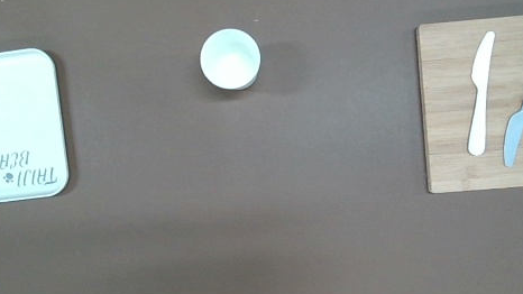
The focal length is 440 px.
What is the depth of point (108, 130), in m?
0.645
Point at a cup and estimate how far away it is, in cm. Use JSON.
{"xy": [229, 58], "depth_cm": 59.6}
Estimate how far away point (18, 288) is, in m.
0.656
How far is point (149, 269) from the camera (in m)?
0.647
